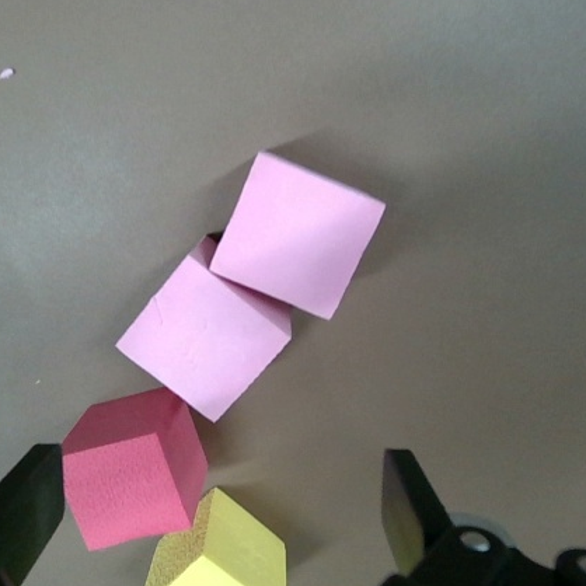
Prompt: If you packed items into a bag while scanning the picture left to right, would the pink block at [133, 453] go in after the pale pink cube at [302, 229]?
Response: no

Prompt: Should I tell a person facing the camera to turn to their right from the pink block at [133, 453] to find the pale pink cube at [302, 229]?
Response: no

